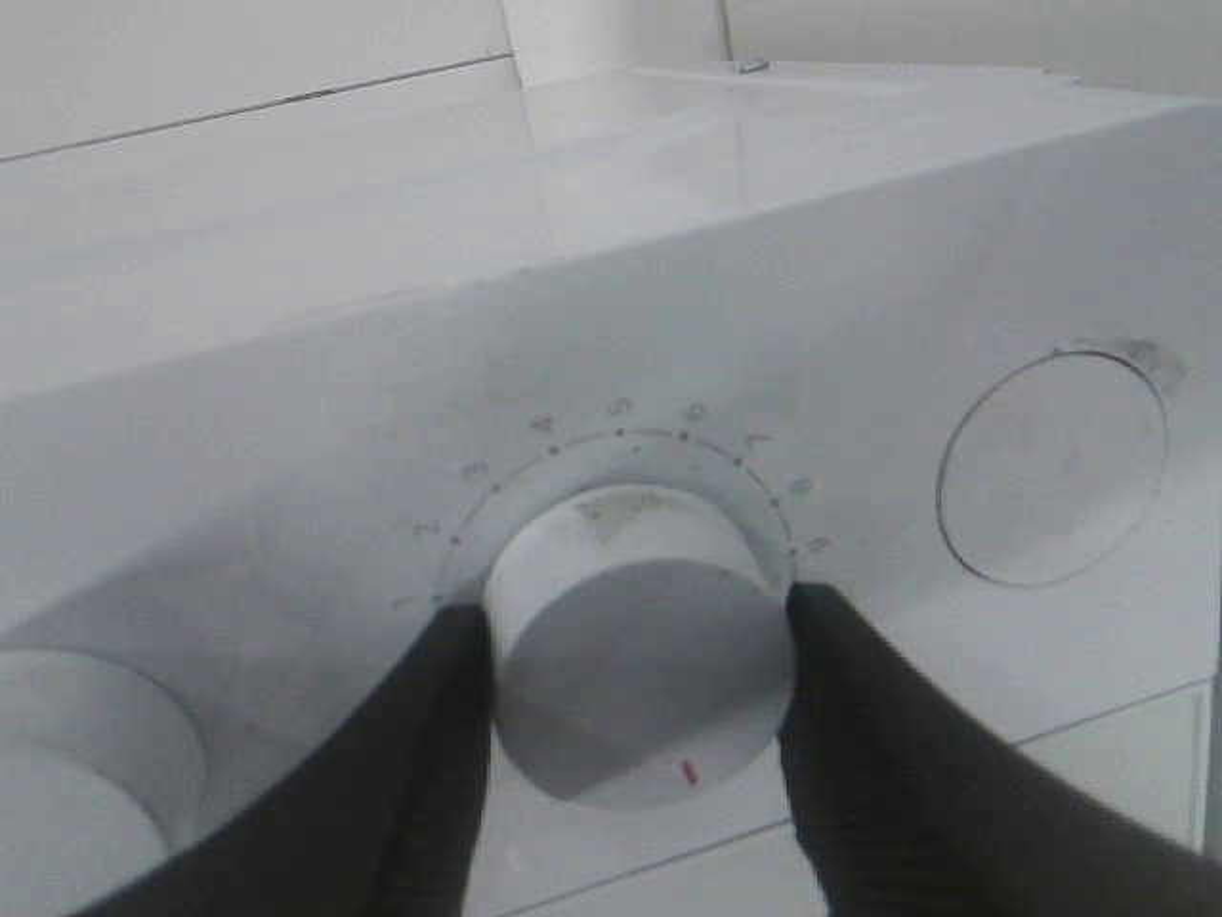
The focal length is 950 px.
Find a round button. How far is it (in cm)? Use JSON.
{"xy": [1051, 469], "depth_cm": 13.3}
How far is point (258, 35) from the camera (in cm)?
75.6
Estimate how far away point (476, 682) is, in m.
0.108
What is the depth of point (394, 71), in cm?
79.0
